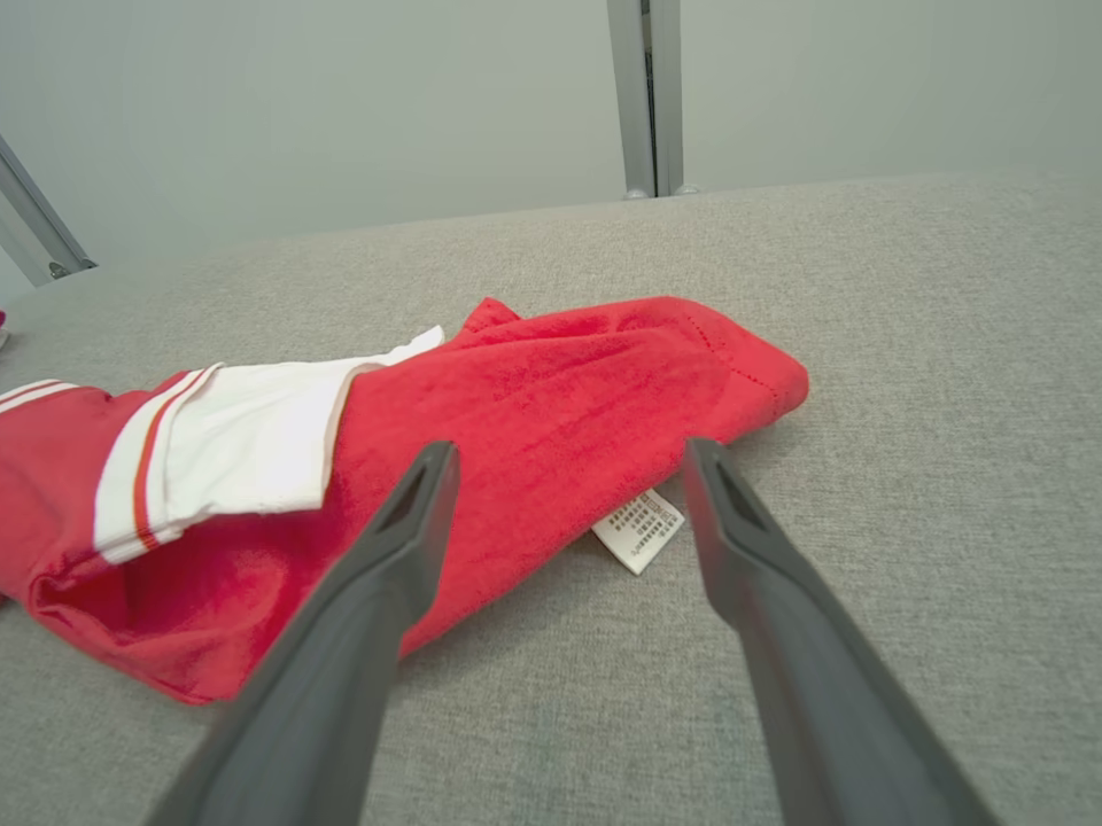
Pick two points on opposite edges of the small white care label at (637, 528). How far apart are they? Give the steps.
True span ≈ 2.6 cm
Opposite edges: (612, 554), (666, 500)
Span in pixels = √((666 - 612)² + (554 - 500)²) = 76 px
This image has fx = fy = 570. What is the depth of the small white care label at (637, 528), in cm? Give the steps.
Depth = focal length · true span / span in pixels = 570 · 2.6 / 76 = 19.5 cm
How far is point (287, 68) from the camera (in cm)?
71.9
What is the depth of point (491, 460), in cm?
16.8
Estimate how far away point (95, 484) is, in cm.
17.5
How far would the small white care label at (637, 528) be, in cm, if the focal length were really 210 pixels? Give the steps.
Depth = focal length · true span / span in pixels = 210 · 2.6 / 76 = 7.2 cm
